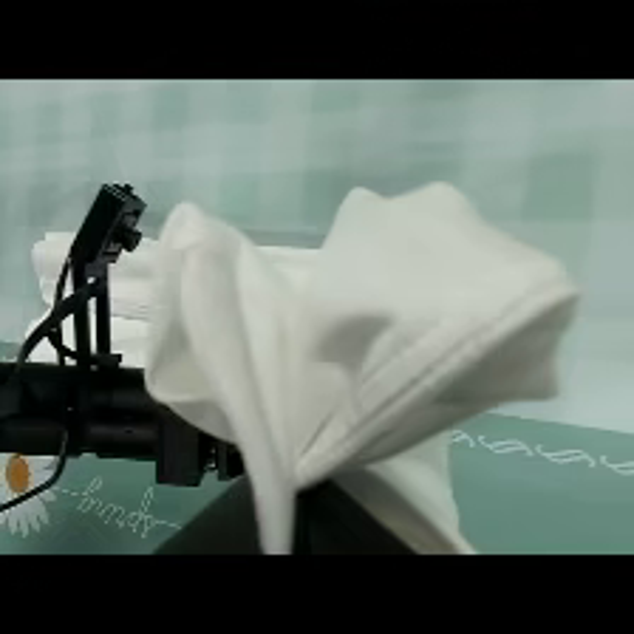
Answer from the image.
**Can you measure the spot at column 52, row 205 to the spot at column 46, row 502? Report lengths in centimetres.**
Around 29.1 centimetres

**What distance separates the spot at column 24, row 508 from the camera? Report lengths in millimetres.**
Around 655 millimetres

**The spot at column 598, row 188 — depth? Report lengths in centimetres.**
Around 36.9 centimetres

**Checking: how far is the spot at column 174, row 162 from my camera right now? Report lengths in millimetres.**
Around 548 millimetres

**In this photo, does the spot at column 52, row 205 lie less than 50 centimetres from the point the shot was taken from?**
No

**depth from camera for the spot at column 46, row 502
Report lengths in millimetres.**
Around 636 millimetres

